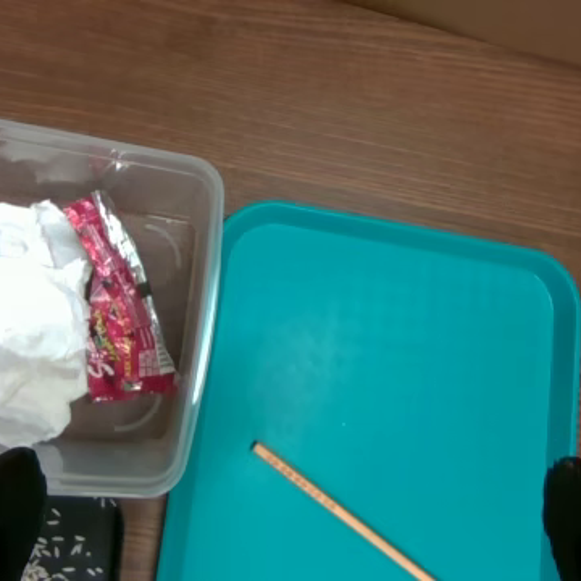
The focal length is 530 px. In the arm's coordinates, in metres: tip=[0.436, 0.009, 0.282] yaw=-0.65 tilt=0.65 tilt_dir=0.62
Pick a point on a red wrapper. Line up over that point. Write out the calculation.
Red wrapper: at (128, 357)
Where the gripper would land: (205, 401)
Error right in the picture: about -0.054 m
Error up in the picture: about 0.029 m
Picture right, in the arm's axes = (cos(yaw), sin(yaw)) = (cos(-0.65), sin(-0.65)) = (0.796, -0.605)
Picture up, in the arm's axes = (-sin(yaw), cos(yaw)) = (0.605, 0.796)
Move = error right * picture right + error up * picture up = -0.054 * (0.796, -0.605) + 0.029 * (0.605, 0.796) = (-0.025, 0.056) m
New position = tip + move = (0.436, 0.009) + (-0.025, 0.056) = (0.411, 0.065) m
Length of the move = sqrt((-0.025)^2 + 0.056^2) = 0.061 m
Lined up already (within 0.02 m)? 0.061 >= 0.02, so no
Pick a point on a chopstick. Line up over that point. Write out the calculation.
Chopstick: at (260, 451)
Where the gripper would land: (205, 401)
Error right in the picture: about 0.039 m
Error up in the picture: about -0.035 m
Picture right, in the arm's axes = (cos(yaw), sin(yaw)) = (cos(-0.65), sin(-0.65)) = (0.796, -0.605)
Picture up, in the arm's axes = (-sin(yaw), cos(yaw)) = (0.605, 0.796)
Move = error right * picture right + error up * picture up = 0.039 * (0.796, -0.605) + (-0.035) * (0.605, 0.796) = (0.010, -0.051) m
New position = tip + move = (0.436, 0.009) + (0.010, -0.051) = (0.446, -0.042) m
Length of the move = sqrt(0.010^2 + (-0.051)^2) = 0.052 m
Lined up already (within 0.02 m)? 0.052 >= 0.02, so no
